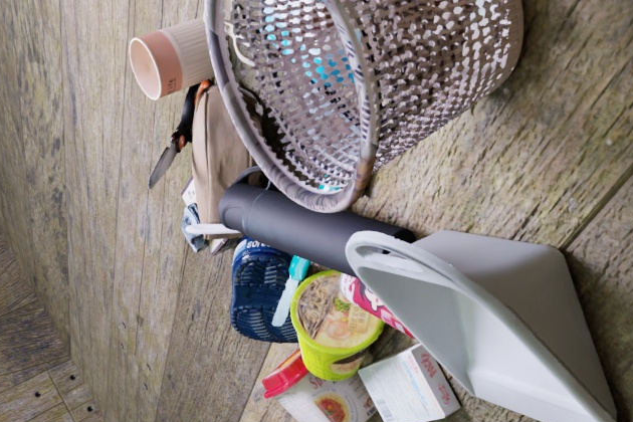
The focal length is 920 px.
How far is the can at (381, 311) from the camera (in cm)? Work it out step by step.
Opposite edges: (344, 274), (413, 340)
True size ≈ 10.6 cm
Size in the image = sqrt((413 - 344)^2 + (340 - 274)^2) = 95 px
Distance from the camera = focal length * true size / size in the image = 920 * 10.6 / 95 = 102.7 cm
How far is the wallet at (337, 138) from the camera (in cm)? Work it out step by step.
Opposite edges: (332, 65), (332, 194)
True size ≈ 14.4 cm
Size in the image = 194 - 65 = 129 px
Distance from the camera = focal length * true size / size in the image = 920 * 14.4 / 129 = 102.7 cm
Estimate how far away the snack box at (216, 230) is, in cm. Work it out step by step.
Opposite edges: (190, 179), (241, 237)
True size ≈ 11.5 cm
Size in the image = sqrt((241 - 190)^2 + (237 - 179)^2) = 77 px
Distance from the camera = focal length * true size / size in the image = 920 * 11.5 / 77 = 137.4 cm
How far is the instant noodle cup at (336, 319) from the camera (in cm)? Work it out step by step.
Opposite edges: (297, 288), (360, 367)
True size ≈ 12.4 cm
Size in the image = sqrt((360 - 297)^2 + (367 - 288)^2) = 101 px
Distance from the camera = focal length * true size / size in the image = 920 * 12.4 / 101 = 113.0 cm
